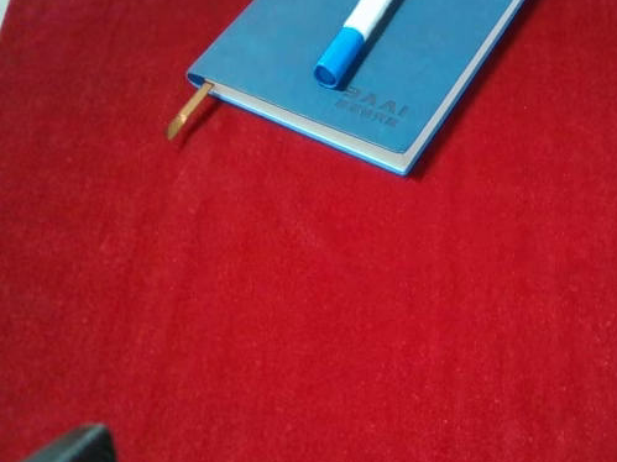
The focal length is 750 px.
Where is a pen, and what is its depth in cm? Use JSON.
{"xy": [359, 36], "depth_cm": 46.6}
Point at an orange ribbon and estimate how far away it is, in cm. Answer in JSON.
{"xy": [188, 113], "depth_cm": 47.3}
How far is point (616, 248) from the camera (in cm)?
42.2
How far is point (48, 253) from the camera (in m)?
0.45
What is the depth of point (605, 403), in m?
0.37
